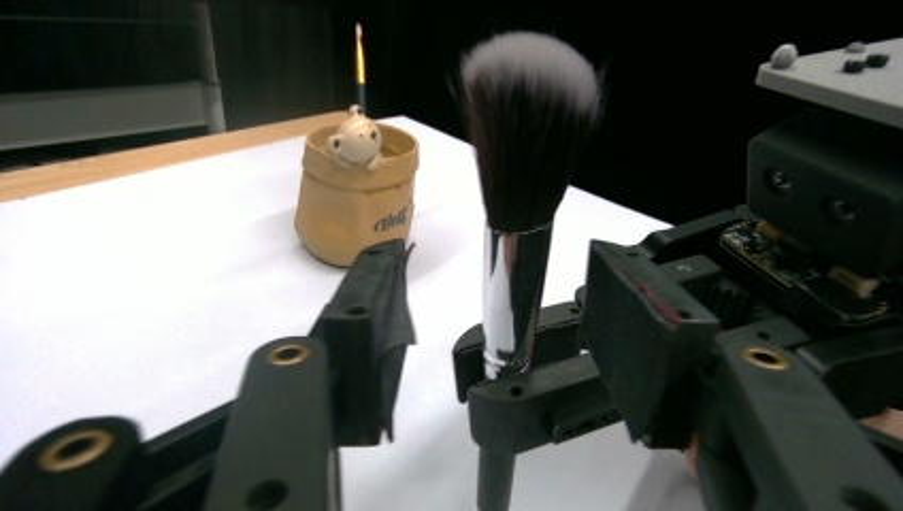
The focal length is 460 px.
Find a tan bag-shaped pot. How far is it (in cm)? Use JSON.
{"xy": [356, 201], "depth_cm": 29.0}
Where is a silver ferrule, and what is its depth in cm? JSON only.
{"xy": [516, 250], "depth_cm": 10.0}
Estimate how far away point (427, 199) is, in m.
0.424
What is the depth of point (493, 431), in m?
0.114
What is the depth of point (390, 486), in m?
0.198
